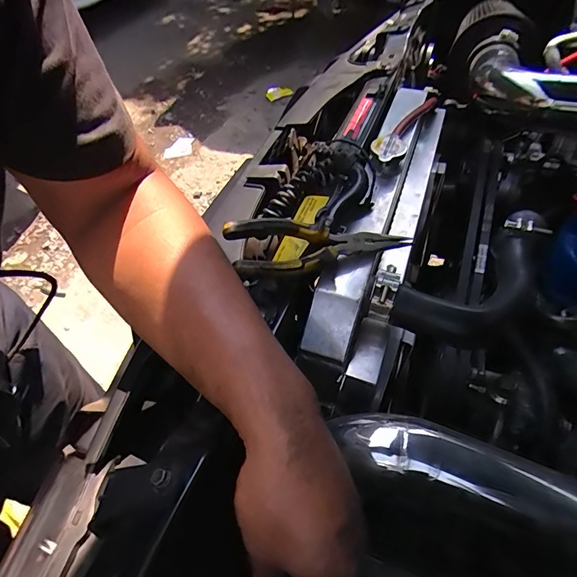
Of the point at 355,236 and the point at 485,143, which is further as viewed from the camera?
the point at 485,143

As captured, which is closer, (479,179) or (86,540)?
(86,540)

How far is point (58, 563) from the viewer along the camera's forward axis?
0.904 feet

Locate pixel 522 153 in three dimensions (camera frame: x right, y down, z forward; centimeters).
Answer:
(35.9, -20.7, 63.6)

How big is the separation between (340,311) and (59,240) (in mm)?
1808

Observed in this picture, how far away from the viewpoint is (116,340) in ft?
5.21

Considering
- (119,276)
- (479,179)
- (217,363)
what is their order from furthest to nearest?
(479,179), (119,276), (217,363)

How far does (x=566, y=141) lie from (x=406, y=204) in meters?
0.29

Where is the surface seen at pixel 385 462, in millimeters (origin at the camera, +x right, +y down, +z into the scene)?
(78, 140, 333)

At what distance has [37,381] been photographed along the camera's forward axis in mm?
503

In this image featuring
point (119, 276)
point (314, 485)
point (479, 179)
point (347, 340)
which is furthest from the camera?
point (479, 179)

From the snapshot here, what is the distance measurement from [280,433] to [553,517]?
23.0cm

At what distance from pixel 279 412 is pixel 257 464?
1.33 inches

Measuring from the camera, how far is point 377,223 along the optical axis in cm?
45.2

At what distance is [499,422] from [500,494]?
0.11 metres

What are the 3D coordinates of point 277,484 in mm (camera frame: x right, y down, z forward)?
(-6, 115, 243)

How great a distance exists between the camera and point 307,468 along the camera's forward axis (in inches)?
9.78

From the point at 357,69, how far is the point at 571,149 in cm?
35.1

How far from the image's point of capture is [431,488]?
12.83 inches

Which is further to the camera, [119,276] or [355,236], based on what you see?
[355,236]

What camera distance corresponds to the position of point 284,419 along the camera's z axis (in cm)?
25.4

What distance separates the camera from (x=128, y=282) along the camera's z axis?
30.2cm

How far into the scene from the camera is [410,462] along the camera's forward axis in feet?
1.07
